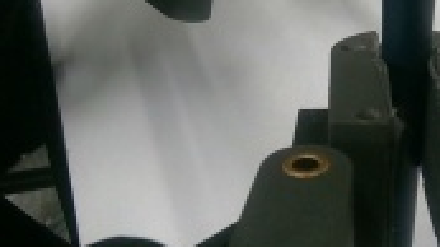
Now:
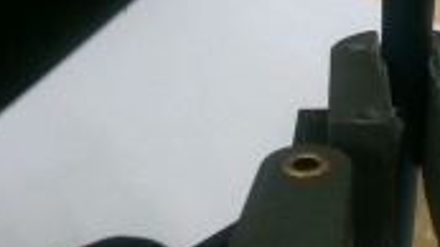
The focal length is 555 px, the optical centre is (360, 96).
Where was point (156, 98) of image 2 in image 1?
out of view
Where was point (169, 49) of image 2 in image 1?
out of view
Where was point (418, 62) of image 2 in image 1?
on the gripper
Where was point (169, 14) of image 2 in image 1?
out of view
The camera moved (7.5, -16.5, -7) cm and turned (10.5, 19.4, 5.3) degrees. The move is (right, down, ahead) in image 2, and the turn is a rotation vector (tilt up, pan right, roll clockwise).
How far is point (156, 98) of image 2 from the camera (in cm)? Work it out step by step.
Match in image 1: out of view, so can't triangulate
Depth ≈ 43.4 cm
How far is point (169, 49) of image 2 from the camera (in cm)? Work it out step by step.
Match in image 1: out of view, so can't triangulate
Depth ≈ 46.3 cm
